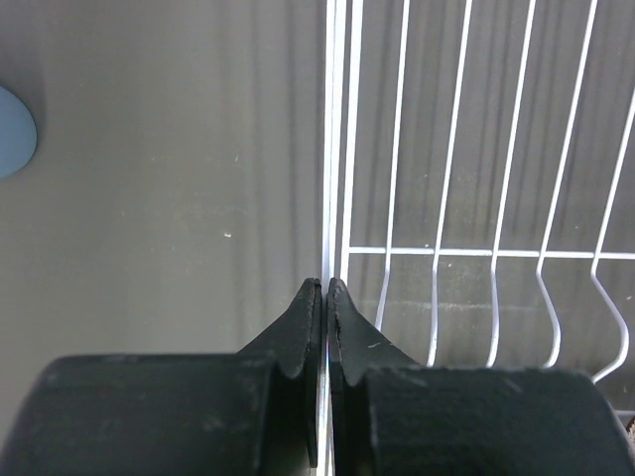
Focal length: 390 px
Question: Quick sanity check: pixel (178, 23) more than 50 centimeters out from the camera? (yes/no)
Answer: no

Question: distance from camera to pixel (260, 224)? Roughly is fine. Tell me briefly.
Answer: Approximately 25 centimeters.

Question: If you measured straight from pixel (164, 152) to pixel (492, 79) with a ruler, what would you get? Roughly is fine. Tell me briefly.
Answer: Roughly 21 centimeters.

Question: What depth does the camera see pixel (162, 141) at? Roughly is fine. Tell me briefly.
Answer: That's 24 centimeters.

